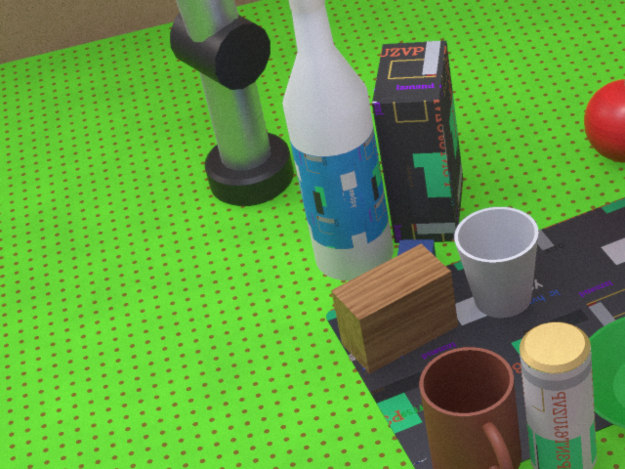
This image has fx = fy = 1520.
**The can @ x=559, y=397 closer than 300 cm to the lens? Reply YES or NO.**
YES

**I want to know how far the cup @ x=497, y=241 is from the camera. Answer in centimeters. Digits only.**
137

**300 cm — is the box @ x=418, y=141 closer than that to the camera? Reply YES or NO.**
YES

**Which sits closer to the camera, the point at x=205, y=158 or the point at x=604, y=350, in this frame?**
point at x=604, y=350

**Guess how far the bottle @ x=335, y=151 is from the lens. Answer in centimeters. Digits only.**
133

**The point at x=125, y=157 vs the point at x=487, y=262: how much deeper into the scene is the first, in centimeters? Digits only.**
33

**Is it the point at x=48, y=308 or the point at x=127, y=7 that's farther from the camera?**
point at x=127, y=7

**Depth to the point at x=233, y=246, please. Answer in centimeters. Digits only.**
150

